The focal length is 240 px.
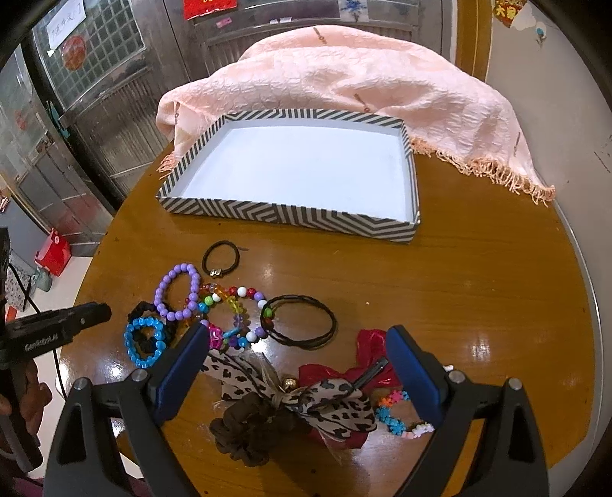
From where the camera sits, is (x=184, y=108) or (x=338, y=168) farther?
(x=184, y=108)

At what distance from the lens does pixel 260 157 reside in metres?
0.334

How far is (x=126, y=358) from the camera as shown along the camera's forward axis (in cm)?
20.3

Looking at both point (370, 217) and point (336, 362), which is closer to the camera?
point (336, 362)

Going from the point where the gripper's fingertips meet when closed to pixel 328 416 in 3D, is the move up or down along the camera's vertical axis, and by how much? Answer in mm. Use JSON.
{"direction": "down", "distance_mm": 69}

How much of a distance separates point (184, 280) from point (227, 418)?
161mm

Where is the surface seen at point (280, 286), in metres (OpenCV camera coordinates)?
(-0.015, 0.024, 0.228)

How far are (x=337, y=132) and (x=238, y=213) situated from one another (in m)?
0.227

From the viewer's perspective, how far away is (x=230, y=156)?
1.148ft

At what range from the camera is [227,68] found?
355 millimetres

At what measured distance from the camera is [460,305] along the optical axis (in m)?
0.189

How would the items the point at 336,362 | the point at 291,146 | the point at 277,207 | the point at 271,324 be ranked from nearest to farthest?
the point at 336,362 < the point at 271,324 < the point at 277,207 < the point at 291,146

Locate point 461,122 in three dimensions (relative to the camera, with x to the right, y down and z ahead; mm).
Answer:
(266, -224, 257)

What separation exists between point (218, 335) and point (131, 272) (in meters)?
0.179

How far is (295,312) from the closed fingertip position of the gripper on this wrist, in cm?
8.4

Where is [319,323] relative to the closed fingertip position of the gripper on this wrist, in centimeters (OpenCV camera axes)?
(2.0, 1.9, 7.5)

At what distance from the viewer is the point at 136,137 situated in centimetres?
74.3

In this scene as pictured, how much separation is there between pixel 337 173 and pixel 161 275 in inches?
10.25

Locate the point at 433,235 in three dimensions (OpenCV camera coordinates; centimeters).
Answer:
(15.7, -3.0, 23.4)

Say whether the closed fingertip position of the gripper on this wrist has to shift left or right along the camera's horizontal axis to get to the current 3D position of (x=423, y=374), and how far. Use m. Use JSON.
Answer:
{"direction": "right", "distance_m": 0.044}

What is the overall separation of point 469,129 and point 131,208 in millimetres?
592

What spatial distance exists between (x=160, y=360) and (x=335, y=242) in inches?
8.08

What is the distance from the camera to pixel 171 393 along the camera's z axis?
63 millimetres

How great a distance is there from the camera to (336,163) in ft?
1.003

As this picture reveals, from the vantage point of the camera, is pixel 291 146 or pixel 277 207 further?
pixel 291 146

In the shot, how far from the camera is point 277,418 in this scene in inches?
5.48

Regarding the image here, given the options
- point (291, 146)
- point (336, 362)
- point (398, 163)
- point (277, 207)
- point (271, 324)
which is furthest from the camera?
point (291, 146)
